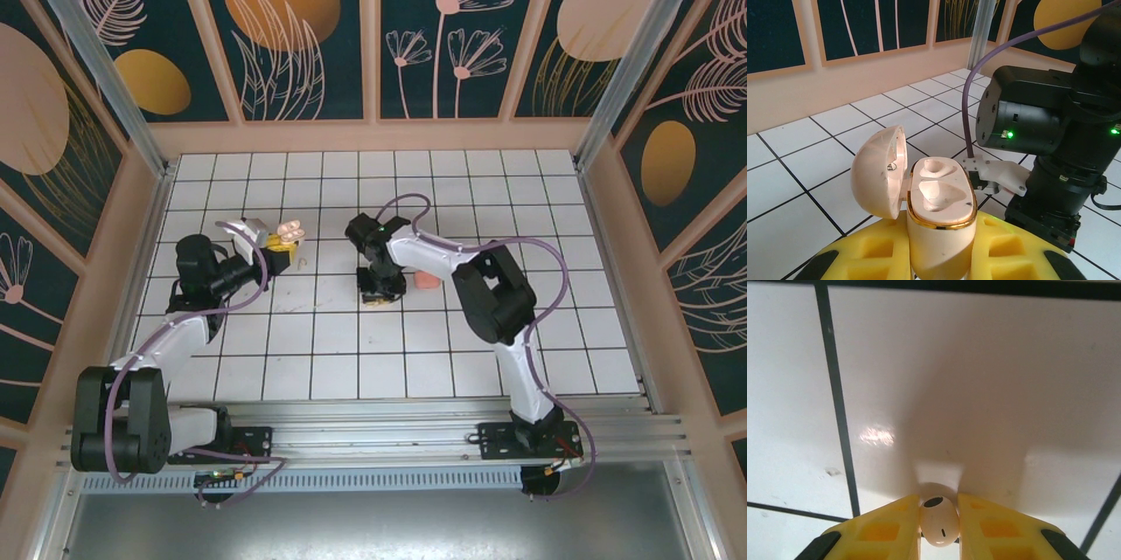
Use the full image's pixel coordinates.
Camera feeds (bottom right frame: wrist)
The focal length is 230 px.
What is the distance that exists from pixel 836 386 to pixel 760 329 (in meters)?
0.028

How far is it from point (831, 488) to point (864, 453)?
2.7 centimetres

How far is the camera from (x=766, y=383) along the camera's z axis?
0.081 metres

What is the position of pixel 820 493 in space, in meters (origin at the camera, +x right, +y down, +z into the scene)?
(-0.052, 0.032, 0.104)

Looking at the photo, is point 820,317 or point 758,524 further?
point 758,524

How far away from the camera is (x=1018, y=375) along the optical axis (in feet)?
0.220

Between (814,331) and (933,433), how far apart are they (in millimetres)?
49

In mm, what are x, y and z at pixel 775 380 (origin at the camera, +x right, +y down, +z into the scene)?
(-56, -15, 80)

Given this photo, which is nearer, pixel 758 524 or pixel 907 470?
pixel 907 470

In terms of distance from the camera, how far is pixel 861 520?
0.070 m

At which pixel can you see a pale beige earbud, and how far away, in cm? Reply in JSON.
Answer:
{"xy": [940, 520], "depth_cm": 8.4}

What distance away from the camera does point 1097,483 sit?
8.0 cm

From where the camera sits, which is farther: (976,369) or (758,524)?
(758,524)

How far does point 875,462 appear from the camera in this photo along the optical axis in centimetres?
9.1

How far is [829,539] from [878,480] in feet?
0.118

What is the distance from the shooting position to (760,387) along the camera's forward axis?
3.26 inches

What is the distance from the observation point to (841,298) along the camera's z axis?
6.5 cm

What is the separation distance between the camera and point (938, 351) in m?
0.067
